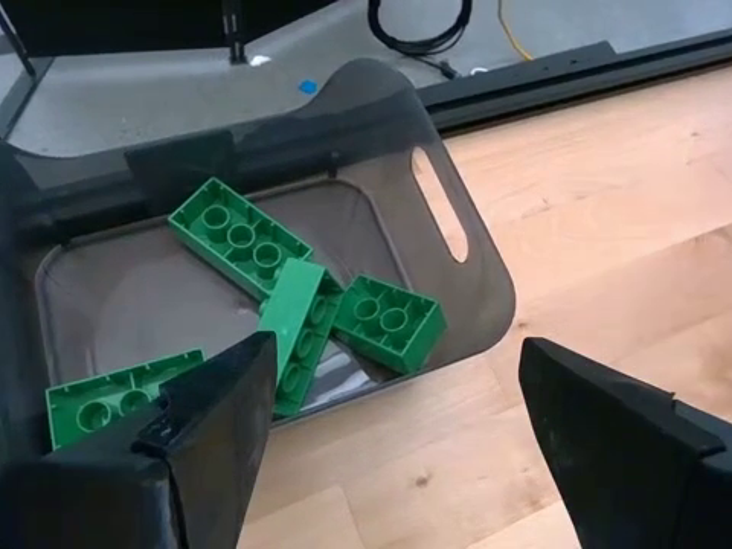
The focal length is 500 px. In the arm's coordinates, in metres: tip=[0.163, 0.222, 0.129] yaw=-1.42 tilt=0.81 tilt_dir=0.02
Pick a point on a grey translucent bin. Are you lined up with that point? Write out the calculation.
Grey translucent bin: at (87, 298)
Spot straight below the gripper: (340, 447)
Offset right in the image ~ -0.126 m
Offset up in the image ~ 0.068 m
Image right, in the arm's axes = (cos(yaw), sin(yaw)) = (cos(-1.42), sin(-1.42)) = (0.150, -0.989)
Image up, in the arm's axes = (-sin(yaw), cos(yaw)) = (0.989, 0.150)
Move = offset right * image right + offset up * image up = -0.126 * (0.150, -0.989) + 0.068 * (0.989, 0.150) = (0.048, 0.135) m
Goal = tip + move = (0.163, 0.222) + (0.048, 0.135) = (0.211, 0.357) m
Length of the move = sqrt(0.048**2 + 0.135**2) = 0.143 m
Lined up (within 0.02 m)? 0.143 >= 0.02, so no
